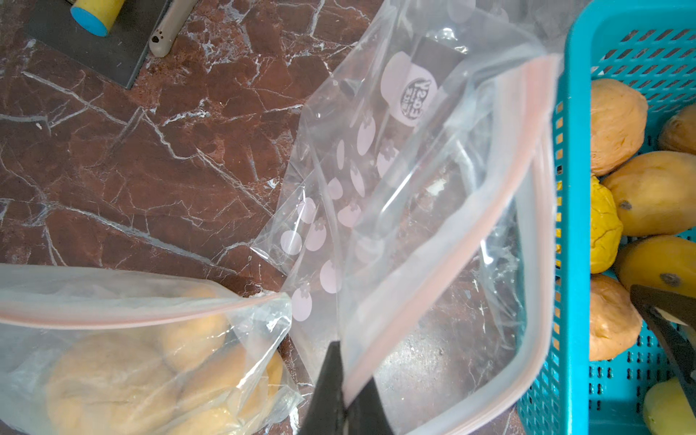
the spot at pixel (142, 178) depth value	0.269 m
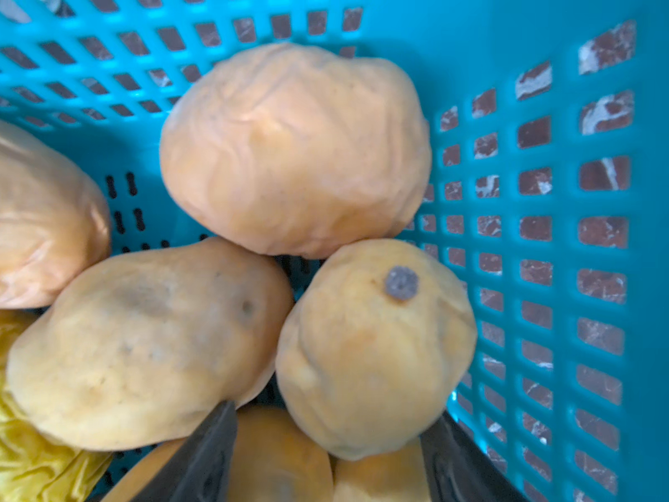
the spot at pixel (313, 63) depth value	0.082 m
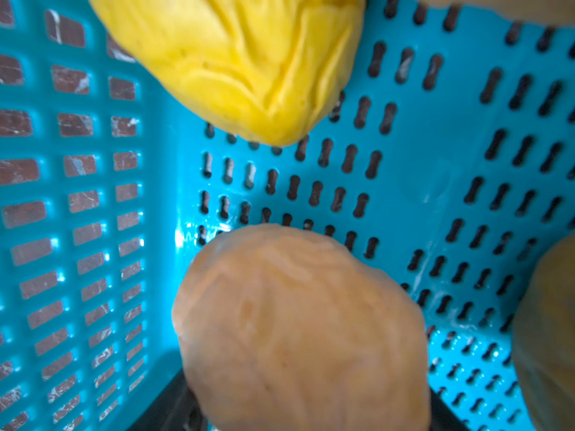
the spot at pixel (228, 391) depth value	0.058 m
